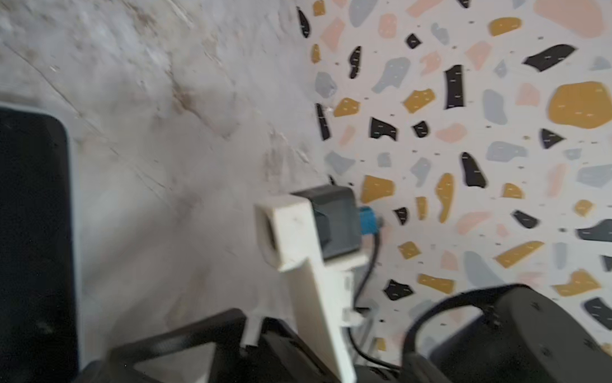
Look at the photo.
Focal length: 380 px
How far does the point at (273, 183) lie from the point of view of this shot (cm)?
The depth is 38.2 centimeters.
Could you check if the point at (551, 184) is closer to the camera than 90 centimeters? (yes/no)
Yes
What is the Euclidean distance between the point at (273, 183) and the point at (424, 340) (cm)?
38.0 centimeters
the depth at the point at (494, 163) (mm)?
The point at (494, 163) sits about 530 millimeters away.
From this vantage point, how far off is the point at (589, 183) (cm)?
50.4 centimeters, roughly.
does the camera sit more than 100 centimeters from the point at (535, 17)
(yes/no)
No
